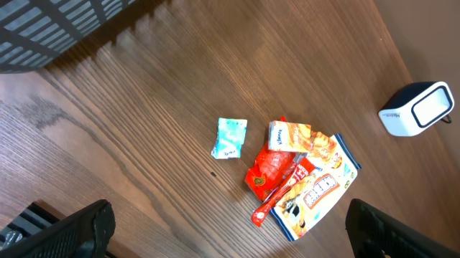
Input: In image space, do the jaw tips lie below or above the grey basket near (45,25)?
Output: below
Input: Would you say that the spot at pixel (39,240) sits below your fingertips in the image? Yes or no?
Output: yes
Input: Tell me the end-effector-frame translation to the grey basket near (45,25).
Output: left: 16.5 cm, up: 6.5 cm and forward: 15.6 cm
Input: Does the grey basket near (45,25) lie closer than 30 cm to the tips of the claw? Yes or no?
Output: yes
